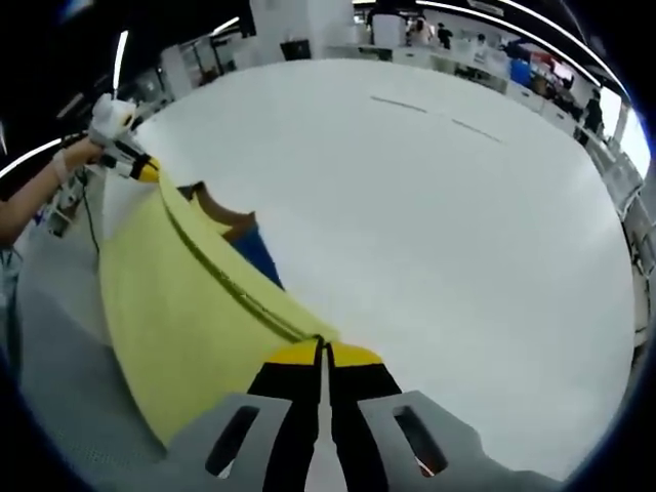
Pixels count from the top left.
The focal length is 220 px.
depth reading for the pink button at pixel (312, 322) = Not found
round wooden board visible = No
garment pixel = (174, 318)
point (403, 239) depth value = 17.3 centimetres
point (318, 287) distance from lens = 15.9 centimetres
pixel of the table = (432, 227)
